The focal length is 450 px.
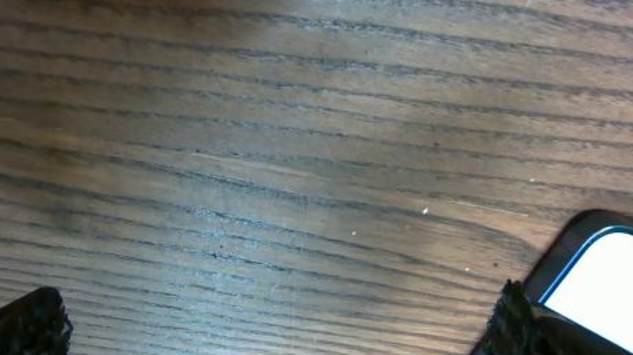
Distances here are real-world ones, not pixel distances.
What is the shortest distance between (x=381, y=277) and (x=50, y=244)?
0.09m

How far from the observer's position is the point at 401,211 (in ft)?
0.39

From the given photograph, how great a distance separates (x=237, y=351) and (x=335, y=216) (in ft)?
0.17

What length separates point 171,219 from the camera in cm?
10.8

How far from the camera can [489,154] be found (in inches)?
4.49

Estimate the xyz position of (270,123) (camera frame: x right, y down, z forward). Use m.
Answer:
(-0.010, -0.012, 0.100)

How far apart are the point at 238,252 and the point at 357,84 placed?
0.05m

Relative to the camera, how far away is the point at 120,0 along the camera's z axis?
3.26 inches

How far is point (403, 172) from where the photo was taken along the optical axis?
112 mm

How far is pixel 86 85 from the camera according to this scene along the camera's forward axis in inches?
3.51

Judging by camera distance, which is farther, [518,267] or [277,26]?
[518,267]

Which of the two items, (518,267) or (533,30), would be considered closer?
(533,30)

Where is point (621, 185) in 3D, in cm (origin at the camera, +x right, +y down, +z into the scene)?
(8.2, 0.2, 12.6)

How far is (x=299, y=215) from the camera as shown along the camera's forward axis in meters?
0.11

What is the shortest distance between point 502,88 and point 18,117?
10.8cm

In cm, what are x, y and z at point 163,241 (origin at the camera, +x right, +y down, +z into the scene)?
(-3.8, 1.6, 11.0)

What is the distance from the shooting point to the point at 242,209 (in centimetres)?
11.0

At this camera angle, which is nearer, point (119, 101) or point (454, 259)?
point (119, 101)

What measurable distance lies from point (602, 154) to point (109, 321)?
138mm

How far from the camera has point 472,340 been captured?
146 mm

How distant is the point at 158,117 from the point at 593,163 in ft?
0.36
